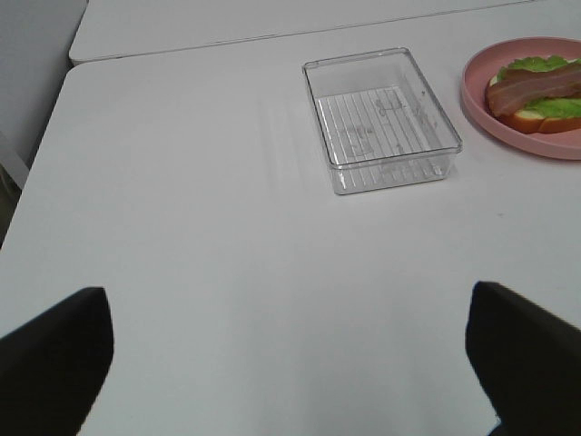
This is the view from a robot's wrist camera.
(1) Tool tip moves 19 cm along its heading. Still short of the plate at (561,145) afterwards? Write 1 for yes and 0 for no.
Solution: 1
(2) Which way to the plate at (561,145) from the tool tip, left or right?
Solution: right
